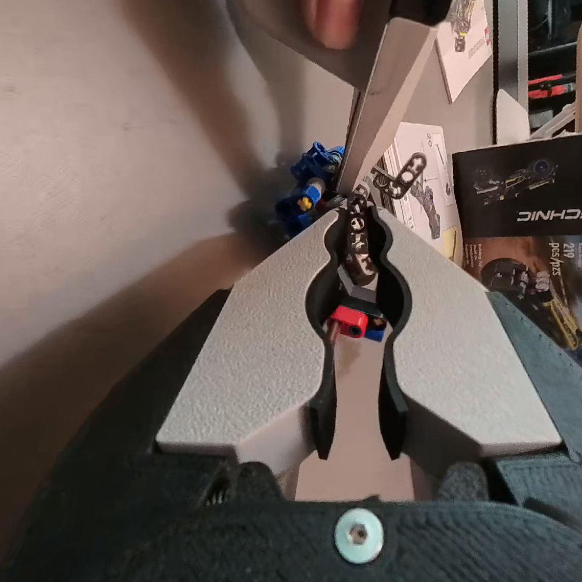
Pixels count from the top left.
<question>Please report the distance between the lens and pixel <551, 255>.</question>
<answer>27.0cm</answer>
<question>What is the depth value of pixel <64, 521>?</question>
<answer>6.4cm</answer>
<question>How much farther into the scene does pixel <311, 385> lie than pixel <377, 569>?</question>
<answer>2.6cm</answer>
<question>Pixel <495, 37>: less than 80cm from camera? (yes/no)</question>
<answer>Yes</answer>
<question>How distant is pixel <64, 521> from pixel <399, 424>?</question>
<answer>4.9cm</answer>
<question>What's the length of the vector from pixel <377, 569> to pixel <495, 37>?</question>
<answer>51.6cm</answer>
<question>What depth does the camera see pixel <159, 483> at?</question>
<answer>6.6cm</answer>
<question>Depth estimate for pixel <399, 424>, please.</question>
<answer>7.2cm</answer>
